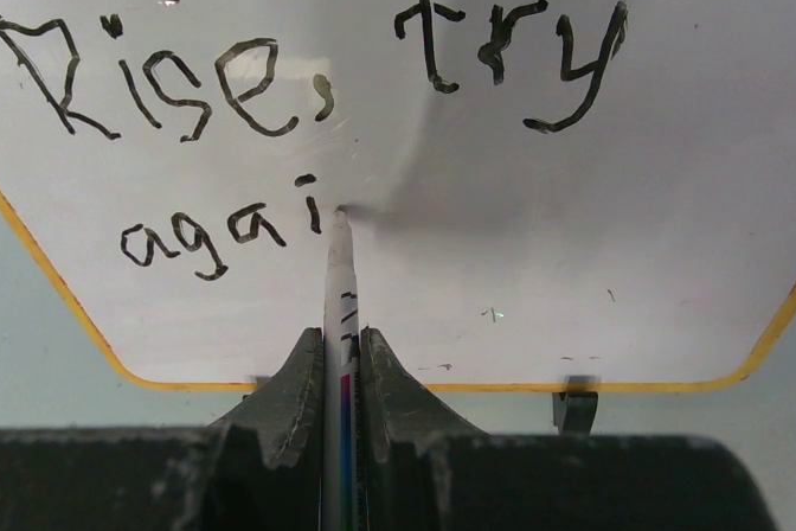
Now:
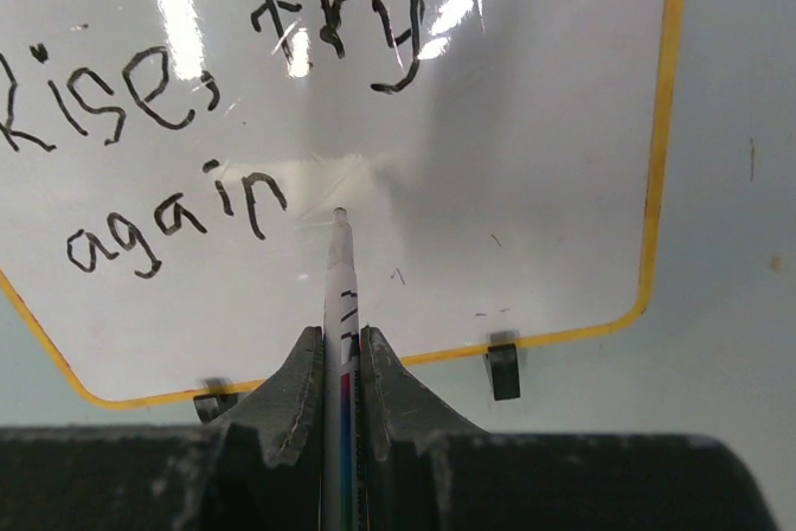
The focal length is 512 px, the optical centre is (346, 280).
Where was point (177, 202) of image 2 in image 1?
[257, 211]
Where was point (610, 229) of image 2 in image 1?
[743, 301]
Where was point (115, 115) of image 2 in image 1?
[198, 110]
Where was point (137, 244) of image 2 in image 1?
[203, 247]
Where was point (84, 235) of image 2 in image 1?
[143, 230]
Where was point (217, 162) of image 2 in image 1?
[313, 178]
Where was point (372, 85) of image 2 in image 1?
[525, 120]
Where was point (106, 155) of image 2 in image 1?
[180, 152]
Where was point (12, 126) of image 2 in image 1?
[69, 105]
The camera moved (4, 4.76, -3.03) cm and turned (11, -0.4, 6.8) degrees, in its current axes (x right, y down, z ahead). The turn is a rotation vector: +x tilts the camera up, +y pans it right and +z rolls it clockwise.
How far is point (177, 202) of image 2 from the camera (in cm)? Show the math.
Match in image 1: (257, 211)
Lens distortion: small
With the camera's turn undone = (257, 211) rotated by (-11, 0.4, -6.8) degrees = (259, 320)
Parallax in y = 320 - 202 = 118 px
Pixels from centre = 320 - 280 = 40 px
Depth = (focal length * move down - pixels from centre * move ahead) / parallax = (512 * 4.76 - 40 * (-3.03)) / 118 = (2437.12 - (-121.2)) / 118 = 2558.32 / 118 = 21.7 cm
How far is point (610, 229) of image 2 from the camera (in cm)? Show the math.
Match in image 1: (743, 301)
Lens distortion: small
With the camera's turn undone = (743, 301) rotated by (-11, 0.4, -6.8) degrees = (761, 352)
Parallax in x = 761 - 610 = 151 px
Pixels from centre = 761 - 346 = 415 px
Depth = (focal length * move right - pixels from centre * move ahead) / parallax = (512 * 4 - 415 * (-3.03)) / 151 = (2048 - (-1257.45)) / 151 = 3305.45 / 151 = 21.9 cm
